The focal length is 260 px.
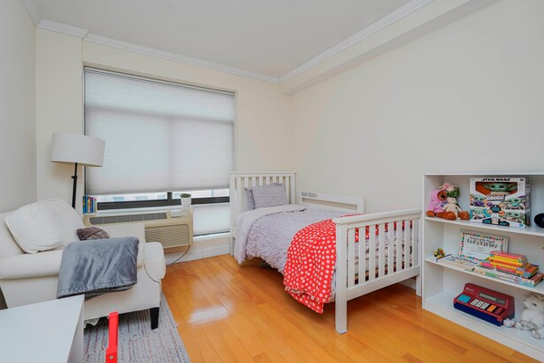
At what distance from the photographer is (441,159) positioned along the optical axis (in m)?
2.19

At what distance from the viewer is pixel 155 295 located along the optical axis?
5.78 ft

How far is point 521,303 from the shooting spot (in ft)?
5.86

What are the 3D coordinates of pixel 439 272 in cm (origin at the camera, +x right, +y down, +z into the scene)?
(137, 74, 216)

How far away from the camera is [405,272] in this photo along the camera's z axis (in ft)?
7.06

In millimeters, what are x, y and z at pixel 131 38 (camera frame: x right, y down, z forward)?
(-1459, -1482, 2694)

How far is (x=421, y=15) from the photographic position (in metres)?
2.11

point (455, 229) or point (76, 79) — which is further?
point (76, 79)

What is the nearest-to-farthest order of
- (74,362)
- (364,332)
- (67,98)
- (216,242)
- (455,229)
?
(74,362) < (364,332) < (455,229) < (67,98) < (216,242)

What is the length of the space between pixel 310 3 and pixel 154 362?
277cm

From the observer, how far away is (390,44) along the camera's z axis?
2432 mm

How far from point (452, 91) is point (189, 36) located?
248 cm

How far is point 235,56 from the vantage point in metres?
3.11

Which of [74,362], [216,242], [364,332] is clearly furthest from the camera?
[216,242]

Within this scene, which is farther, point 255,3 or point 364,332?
point 255,3

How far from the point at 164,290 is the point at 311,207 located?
1918mm

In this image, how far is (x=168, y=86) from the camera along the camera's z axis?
321 centimetres

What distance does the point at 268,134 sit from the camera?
3.80 metres

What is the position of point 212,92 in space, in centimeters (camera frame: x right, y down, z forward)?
(-79, -119, 350)

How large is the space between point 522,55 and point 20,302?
3.42m

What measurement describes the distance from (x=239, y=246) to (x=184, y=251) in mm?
796

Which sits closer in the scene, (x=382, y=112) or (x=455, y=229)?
(x=455, y=229)

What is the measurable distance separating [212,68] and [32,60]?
1747mm
